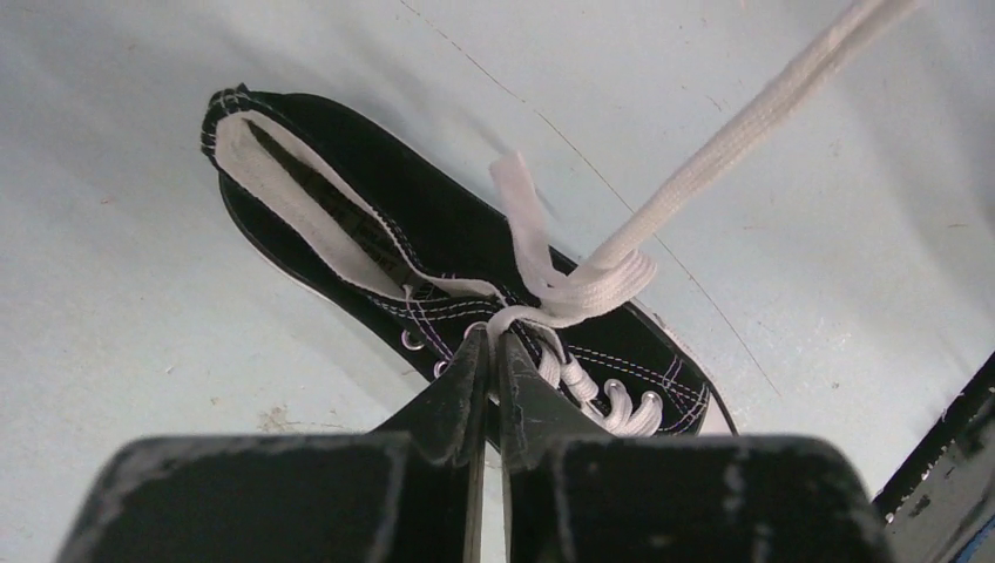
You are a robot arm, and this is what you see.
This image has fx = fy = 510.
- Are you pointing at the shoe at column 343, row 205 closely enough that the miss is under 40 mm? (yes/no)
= No.
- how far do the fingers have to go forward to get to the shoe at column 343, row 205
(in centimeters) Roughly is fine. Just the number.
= 4
